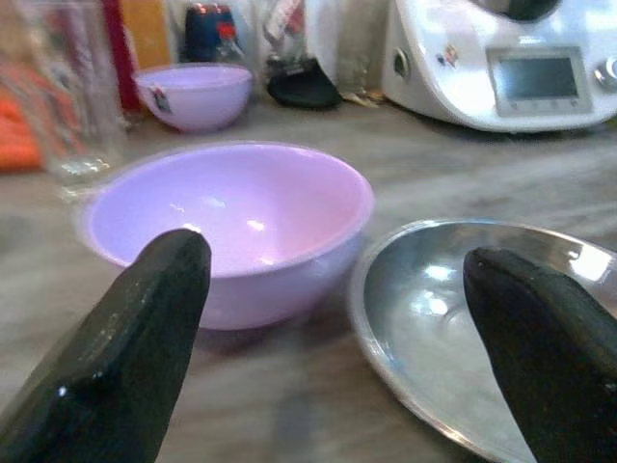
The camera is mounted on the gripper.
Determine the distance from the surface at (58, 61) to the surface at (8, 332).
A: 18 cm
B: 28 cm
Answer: A
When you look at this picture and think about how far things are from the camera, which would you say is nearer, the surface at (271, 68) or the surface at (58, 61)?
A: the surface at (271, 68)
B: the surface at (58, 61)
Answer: B
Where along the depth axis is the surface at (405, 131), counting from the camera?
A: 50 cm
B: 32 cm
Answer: A
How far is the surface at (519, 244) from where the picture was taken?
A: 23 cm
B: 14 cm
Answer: A
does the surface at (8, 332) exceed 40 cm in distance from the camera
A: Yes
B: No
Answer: B
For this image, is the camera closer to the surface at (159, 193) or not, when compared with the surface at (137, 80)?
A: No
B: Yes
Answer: B
